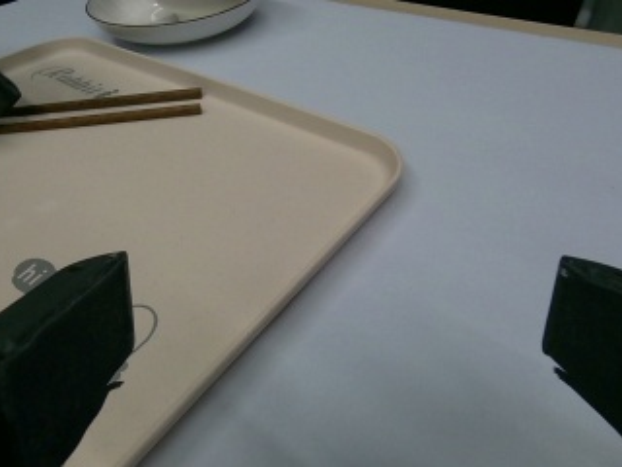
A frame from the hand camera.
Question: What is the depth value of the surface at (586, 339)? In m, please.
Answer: It's about 0.083 meters away.

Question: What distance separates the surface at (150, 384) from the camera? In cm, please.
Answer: About 16.6 centimeters from the camera.

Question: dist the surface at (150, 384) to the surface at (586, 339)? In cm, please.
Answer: Approximately 14.9 centimeters.

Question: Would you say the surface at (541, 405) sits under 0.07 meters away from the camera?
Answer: No

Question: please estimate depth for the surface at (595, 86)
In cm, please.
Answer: About 32.1 centimeters.

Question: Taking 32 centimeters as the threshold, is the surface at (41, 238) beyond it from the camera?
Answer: No

